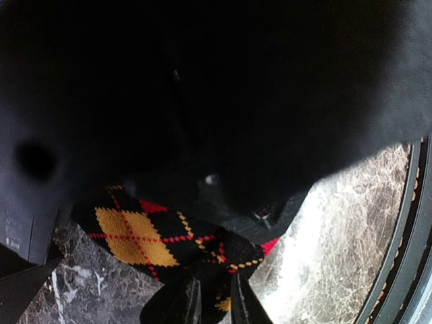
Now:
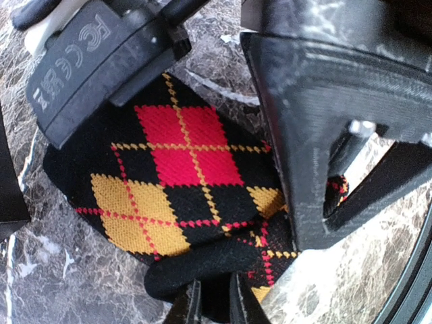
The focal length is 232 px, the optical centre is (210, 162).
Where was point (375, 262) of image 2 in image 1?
[359, 225]
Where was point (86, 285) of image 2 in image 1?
[117, 295]
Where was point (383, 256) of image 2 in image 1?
[367, 218]
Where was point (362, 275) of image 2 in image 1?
[348, 239]
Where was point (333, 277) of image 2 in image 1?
[317, 247]
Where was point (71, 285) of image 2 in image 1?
[106, 298]
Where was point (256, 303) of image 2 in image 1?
on the gripper
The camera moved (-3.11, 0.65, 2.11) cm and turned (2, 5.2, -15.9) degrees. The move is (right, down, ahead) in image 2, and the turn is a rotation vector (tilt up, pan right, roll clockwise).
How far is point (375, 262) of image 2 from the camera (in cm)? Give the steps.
In image 1: (359, 225)
Lens distortion: too large to triangulate
Estimated depth ≈ 10.4 cm
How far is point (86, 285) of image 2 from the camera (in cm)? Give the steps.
In image 1: (117, 295)
Lens distortion: too large to triangulate
Estimated depth ≈ 10.1 cm
